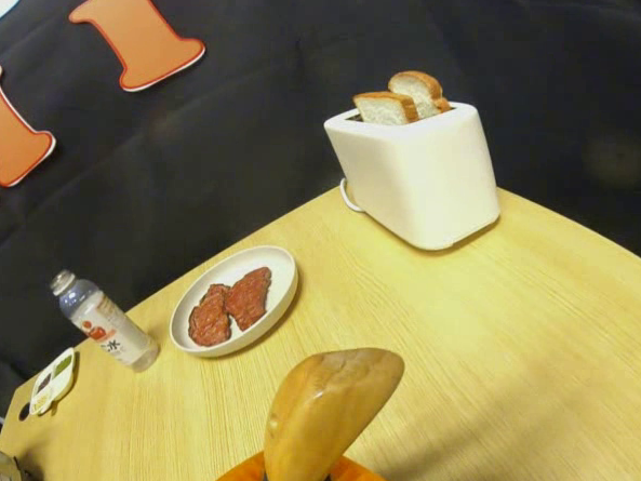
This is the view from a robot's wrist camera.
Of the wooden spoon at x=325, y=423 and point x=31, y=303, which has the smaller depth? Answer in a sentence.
Between the wooden spoon at x=325, y=423 and point x=31, y=303, the one more in the foreground is the wooden spoon at x=325, y=423.

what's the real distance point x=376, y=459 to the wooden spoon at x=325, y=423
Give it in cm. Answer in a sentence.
distance from point x=376, y=459 to the wooden spoon at x=325, y=423 is roughly 18.6 centimeters

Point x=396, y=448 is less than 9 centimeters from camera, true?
No.

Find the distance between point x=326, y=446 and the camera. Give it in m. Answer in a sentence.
In this image, the depth of point x=326, y=446 is roughly 0.078 meters.

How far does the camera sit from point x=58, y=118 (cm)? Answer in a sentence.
The estimated depth of point x=58, y=118 from the camera is 46.8 centimeters.

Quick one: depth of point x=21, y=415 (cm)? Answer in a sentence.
Point x=21, y=415 is at a depth of 45.7 centimeters.

